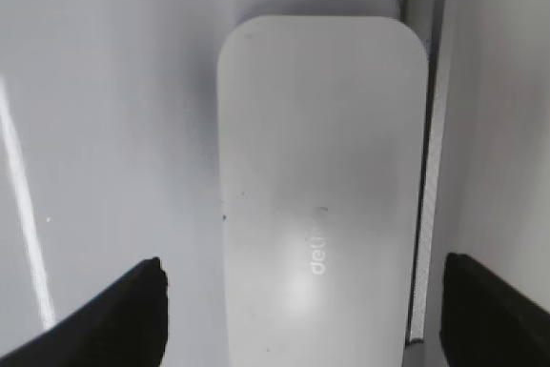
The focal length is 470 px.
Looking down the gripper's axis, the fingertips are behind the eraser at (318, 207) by 4.0 cm.
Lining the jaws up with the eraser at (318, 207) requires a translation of 0.6 cm to the right and 0.3 cm up.
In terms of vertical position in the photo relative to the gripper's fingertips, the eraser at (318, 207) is further up.
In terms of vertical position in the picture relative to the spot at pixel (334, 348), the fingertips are further up.
